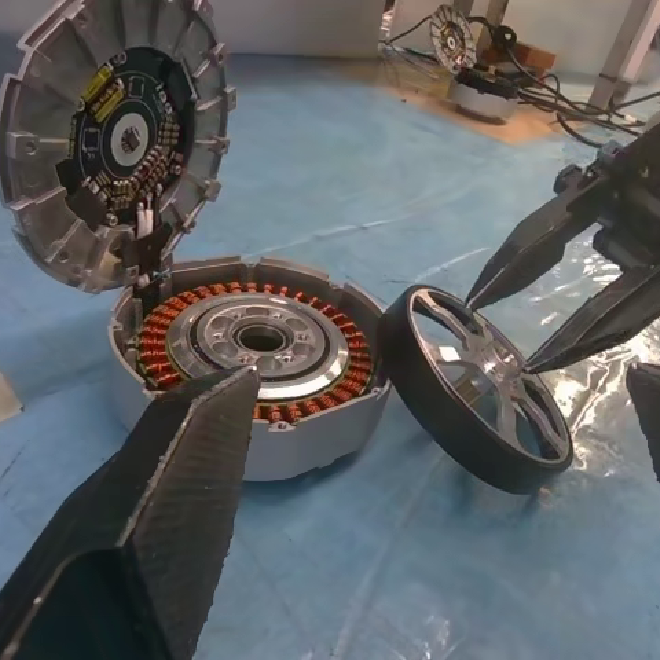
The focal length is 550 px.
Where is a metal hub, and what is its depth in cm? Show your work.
Pixel: (275, 333)
Edges: (178, 316), (344, 372)
Apparent size = sqrt((344 - 178)**2 + (372 - 316)**2) = 175 px
Real size ~ 5.7 cm
Distance from the camera = focal length * real size / apparent size = 550 * 5.7 / 175 = 17.9 cm
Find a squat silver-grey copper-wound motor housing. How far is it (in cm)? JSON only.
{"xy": [118, 99], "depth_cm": 14.3}
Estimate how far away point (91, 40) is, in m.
0.123
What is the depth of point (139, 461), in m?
0.067
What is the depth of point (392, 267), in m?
0.316
